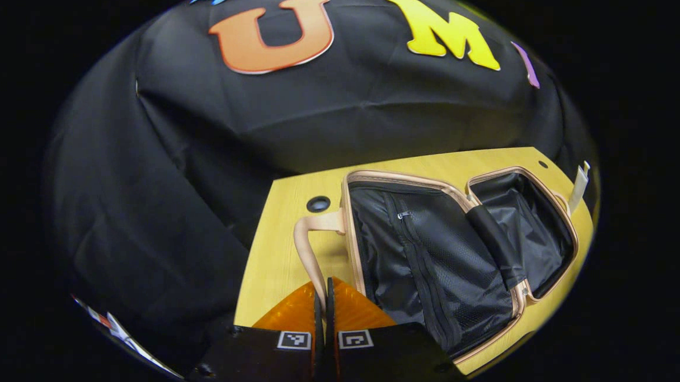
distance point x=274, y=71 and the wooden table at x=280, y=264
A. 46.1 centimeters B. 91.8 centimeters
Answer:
A
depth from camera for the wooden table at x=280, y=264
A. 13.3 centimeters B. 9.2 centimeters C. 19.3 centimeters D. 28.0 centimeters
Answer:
D
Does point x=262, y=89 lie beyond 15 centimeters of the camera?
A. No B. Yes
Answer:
B
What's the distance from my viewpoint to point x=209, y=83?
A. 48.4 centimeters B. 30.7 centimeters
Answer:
B
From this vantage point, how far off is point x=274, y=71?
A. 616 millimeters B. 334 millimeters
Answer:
B
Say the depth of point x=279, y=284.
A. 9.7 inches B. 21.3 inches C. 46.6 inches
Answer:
A
